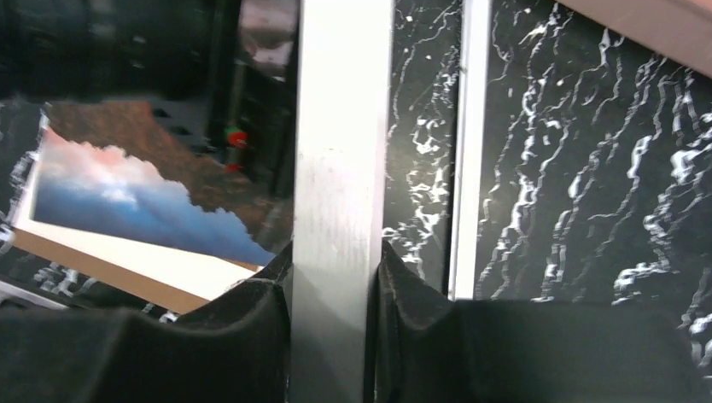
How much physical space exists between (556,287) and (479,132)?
204 mm

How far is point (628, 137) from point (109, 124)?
1.958ft

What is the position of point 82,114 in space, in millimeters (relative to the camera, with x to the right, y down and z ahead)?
(-309, -98, 415)

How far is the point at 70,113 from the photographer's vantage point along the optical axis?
0.41 metres

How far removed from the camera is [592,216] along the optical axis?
430 millimetres

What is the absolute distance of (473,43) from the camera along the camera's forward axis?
1.379 feet

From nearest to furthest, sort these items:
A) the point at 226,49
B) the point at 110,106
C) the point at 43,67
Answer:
the point at 43,67, the point at 226,49, the point at 110,106

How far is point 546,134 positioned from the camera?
0.43m

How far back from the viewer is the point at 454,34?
421 millimetres

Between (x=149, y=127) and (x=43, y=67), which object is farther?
(x=149, y=127)

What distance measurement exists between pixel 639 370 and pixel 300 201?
95 millimetres

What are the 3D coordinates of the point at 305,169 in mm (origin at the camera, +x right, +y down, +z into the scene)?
(-16, -10, 114)

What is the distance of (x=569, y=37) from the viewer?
422 millimetres

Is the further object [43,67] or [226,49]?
[226,49]

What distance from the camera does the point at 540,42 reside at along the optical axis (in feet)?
1.39

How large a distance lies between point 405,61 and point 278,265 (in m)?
0.36

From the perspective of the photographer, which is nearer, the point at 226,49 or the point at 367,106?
the point at 367,106

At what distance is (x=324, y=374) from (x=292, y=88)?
10.6 centimetres

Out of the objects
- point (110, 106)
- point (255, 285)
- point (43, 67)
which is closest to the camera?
point (255, 285)

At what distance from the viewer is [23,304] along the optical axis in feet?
1.40

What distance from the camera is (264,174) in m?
0.17

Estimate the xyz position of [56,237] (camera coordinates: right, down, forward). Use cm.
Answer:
(-34.3, 4.2, 42.0)

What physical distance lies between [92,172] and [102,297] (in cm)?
14.5
